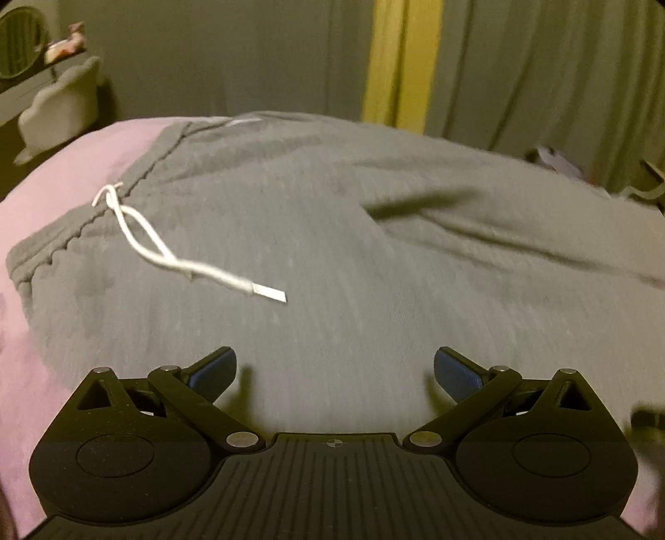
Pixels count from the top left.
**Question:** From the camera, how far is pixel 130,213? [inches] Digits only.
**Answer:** 9

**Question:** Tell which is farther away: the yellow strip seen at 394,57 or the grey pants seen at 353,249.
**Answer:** yellow strip

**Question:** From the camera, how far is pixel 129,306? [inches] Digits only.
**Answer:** 7

